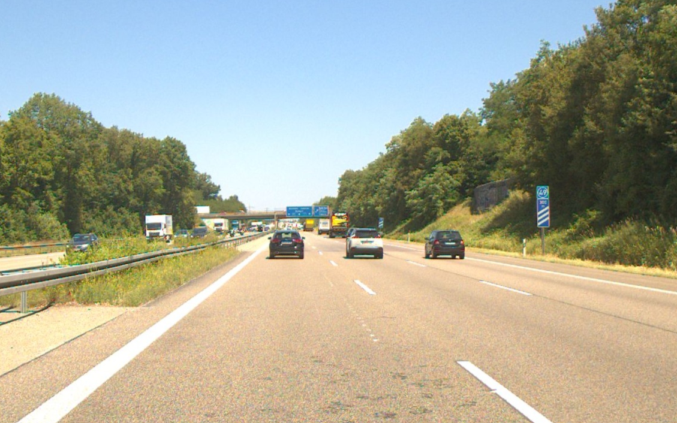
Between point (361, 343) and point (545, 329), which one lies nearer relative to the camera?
point (361, 343)

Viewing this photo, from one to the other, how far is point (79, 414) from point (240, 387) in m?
1.88

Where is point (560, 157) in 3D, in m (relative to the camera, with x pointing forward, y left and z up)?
(66.46, -15.13, 3.51)

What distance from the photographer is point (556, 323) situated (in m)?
15.9

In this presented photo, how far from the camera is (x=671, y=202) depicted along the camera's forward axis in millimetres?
44255

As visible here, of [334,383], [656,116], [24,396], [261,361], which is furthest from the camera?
[656,116]

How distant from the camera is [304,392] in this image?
30.0ft

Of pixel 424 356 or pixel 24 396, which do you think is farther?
pixel 424 356

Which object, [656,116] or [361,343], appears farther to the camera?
[656,116]

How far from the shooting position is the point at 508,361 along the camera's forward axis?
11356mm

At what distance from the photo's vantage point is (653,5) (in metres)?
52.2

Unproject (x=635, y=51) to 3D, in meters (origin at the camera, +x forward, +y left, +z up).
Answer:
(61.05, -18.56, 9.54)

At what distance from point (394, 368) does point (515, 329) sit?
4.69 m

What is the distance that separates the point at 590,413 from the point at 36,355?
665 centimetres

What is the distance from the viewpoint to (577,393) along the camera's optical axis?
9.12 metres

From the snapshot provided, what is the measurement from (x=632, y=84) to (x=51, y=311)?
4193 cm

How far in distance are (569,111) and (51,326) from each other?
55.0 m

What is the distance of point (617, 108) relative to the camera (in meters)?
52.8

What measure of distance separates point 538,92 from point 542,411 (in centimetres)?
7105

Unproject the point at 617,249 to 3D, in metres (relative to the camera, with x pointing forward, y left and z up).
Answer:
(43.80, -12.50, -1.63)

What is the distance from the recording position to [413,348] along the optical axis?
12.5m

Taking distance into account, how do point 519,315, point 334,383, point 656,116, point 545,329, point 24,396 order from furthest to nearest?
point 656,116
point 519,315
point 545,329
point 334,383
point 24,396

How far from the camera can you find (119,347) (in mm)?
12213
